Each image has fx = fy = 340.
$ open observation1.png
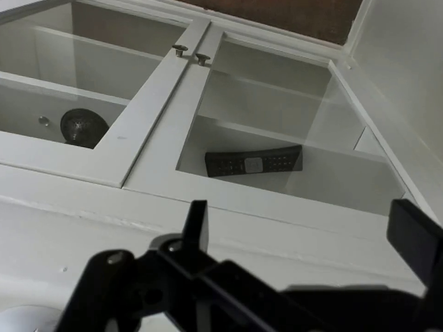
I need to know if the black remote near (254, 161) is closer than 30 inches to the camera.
yes

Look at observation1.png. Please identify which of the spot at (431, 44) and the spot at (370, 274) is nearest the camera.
the spot at (370, 274)

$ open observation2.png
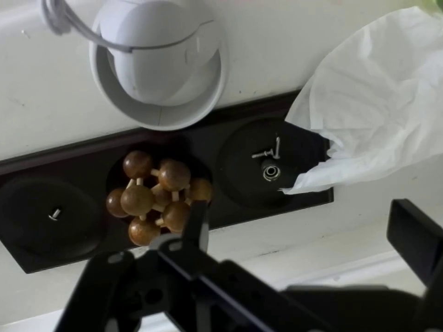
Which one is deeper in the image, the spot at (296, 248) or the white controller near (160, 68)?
the spot at (296, 248)

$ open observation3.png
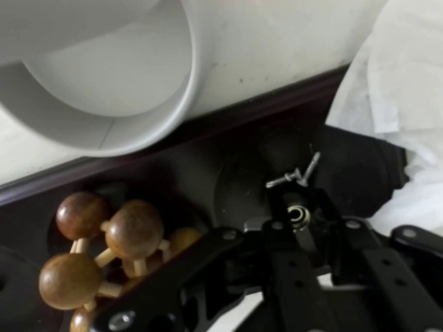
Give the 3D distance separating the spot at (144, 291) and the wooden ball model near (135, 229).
about 2.0 inches

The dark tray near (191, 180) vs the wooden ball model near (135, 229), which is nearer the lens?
the wooden ball model

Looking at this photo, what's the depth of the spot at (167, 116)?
about 5.6 inches

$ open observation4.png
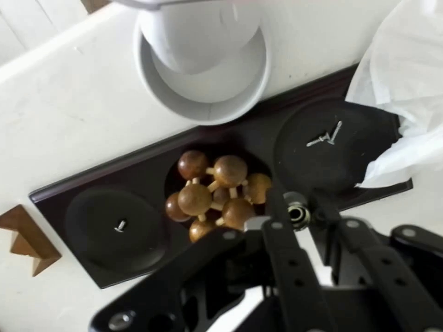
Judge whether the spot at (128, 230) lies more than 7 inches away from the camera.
yes

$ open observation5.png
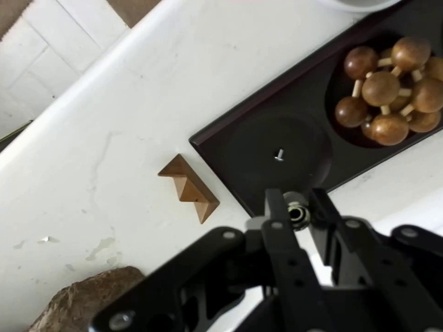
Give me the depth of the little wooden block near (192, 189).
about 11.7 inches

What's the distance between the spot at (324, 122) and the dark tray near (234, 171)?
about 3.4 inches

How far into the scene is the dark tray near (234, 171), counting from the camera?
about 11.8 inches

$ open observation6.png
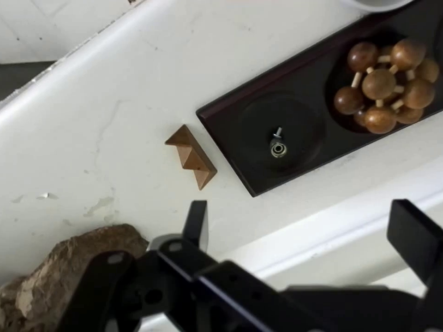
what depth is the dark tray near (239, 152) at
about 13.0 inches

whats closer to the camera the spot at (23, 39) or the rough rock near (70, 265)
the rough rock near (70, 265)

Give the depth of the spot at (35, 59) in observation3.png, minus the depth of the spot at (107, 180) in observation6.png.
-8.2 inches

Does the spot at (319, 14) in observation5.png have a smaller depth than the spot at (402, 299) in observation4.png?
no

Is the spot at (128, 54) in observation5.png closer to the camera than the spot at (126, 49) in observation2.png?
no

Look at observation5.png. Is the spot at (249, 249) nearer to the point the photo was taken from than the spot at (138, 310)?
no

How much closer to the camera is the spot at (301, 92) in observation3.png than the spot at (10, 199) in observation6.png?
8.8 inches

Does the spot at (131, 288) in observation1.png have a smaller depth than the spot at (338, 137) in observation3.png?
yes

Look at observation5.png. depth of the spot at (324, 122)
about 10.8 inches

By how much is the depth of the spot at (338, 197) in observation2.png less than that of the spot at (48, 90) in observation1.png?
6.8 inches

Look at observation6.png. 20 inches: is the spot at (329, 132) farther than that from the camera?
no

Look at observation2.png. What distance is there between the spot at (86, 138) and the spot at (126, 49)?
about 6.6 inches

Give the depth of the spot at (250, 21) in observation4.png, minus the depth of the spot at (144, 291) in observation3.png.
3.7 inches

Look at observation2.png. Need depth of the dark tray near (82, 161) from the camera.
about 10.8 inches

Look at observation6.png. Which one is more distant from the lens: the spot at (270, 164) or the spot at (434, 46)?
the spot at (270, 164)

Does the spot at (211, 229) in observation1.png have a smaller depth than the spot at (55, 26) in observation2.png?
no

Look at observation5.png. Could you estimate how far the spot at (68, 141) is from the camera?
about 12.1 inches

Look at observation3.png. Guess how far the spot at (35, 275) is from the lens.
about 7.7 inches

